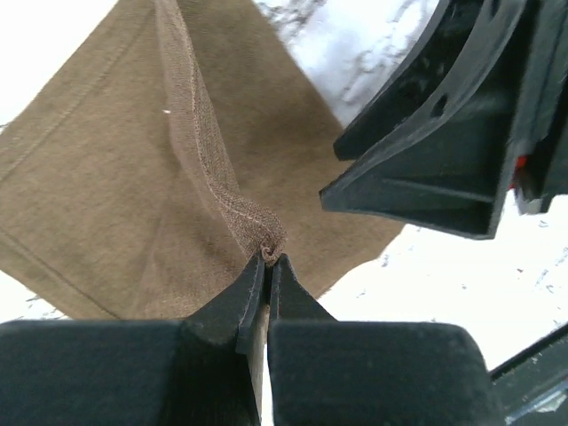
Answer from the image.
### The spot at (399, 226) and the spot at (350, 340): which one is nearer to the camera?
The spot at (350, 340)

### Find the depth of the spot at (453, 78).
116 millimetres

### From this vantage point, how far off is the spot at (8, 115)?
214 millimetres

